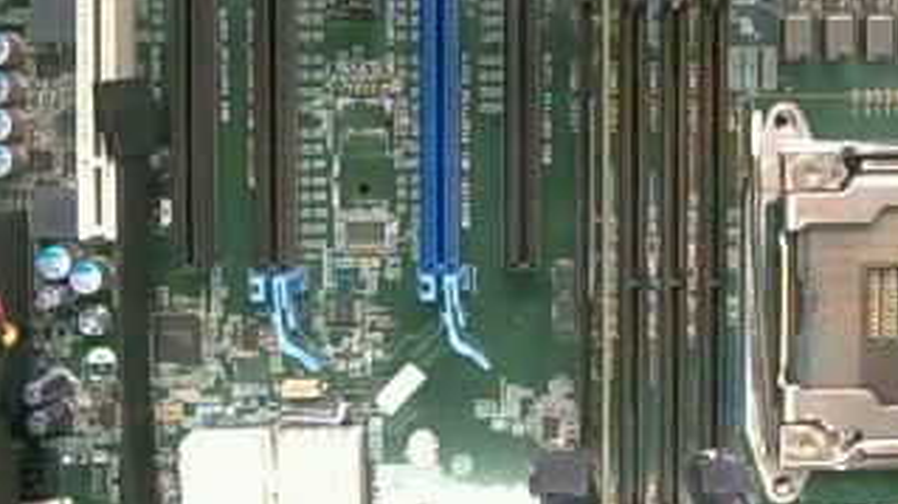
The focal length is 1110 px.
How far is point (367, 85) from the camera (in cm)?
28.1
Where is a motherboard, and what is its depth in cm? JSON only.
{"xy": [533, 249], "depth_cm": 27.8}
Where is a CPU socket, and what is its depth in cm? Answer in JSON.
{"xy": [890, 252], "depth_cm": 28.5}
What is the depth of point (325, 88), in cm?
28.1
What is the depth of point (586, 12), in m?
0.277
